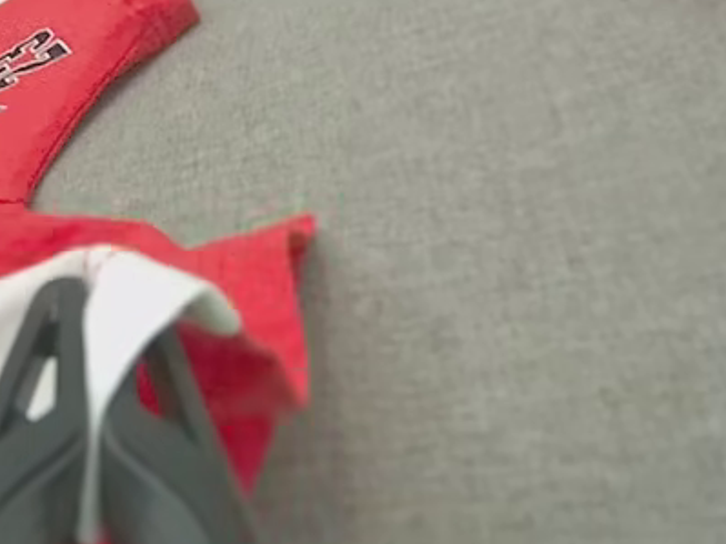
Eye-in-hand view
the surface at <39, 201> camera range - 25.1 centimetres.
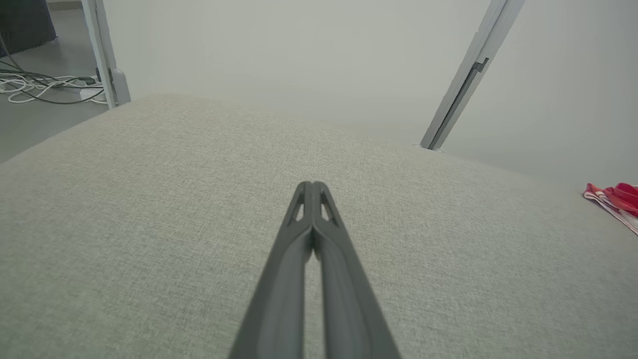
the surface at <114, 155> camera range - 26.6 centimetres.
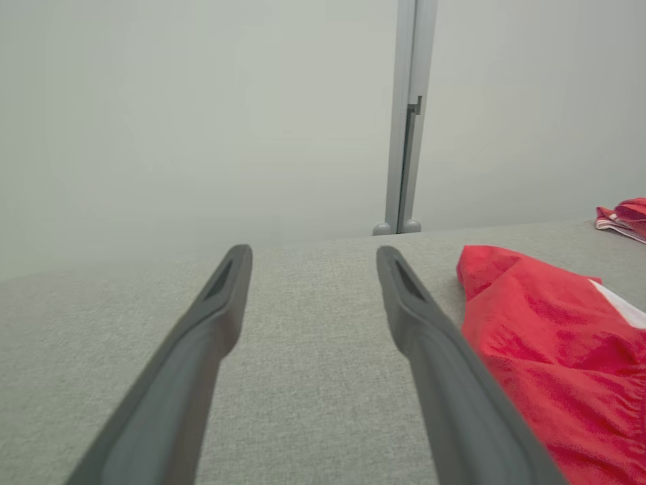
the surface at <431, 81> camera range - 61.3 centimetres.
